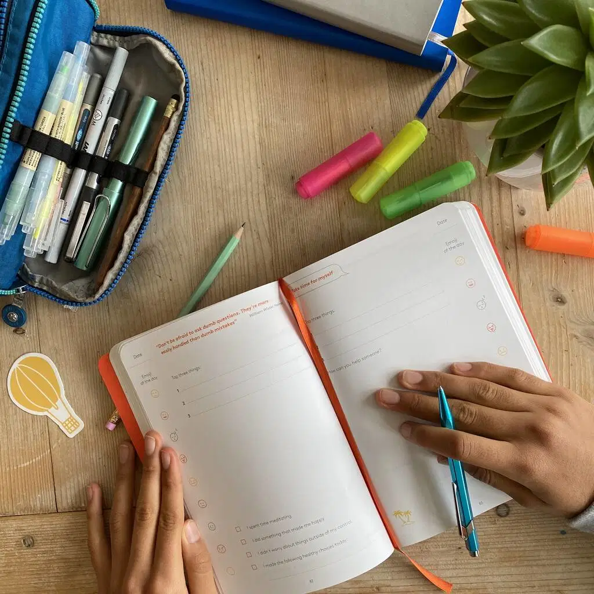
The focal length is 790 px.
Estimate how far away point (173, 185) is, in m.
0.601
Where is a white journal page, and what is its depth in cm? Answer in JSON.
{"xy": [420, 330], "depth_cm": 57.6}
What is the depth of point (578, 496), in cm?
55.2
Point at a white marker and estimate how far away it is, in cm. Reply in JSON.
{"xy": [90, 144], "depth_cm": 56.5}
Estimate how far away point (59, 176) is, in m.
0.557
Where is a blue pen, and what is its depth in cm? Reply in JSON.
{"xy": [459, 485], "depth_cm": 55.9}
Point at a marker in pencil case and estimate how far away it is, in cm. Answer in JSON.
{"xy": [53, 165], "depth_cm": 55.1}
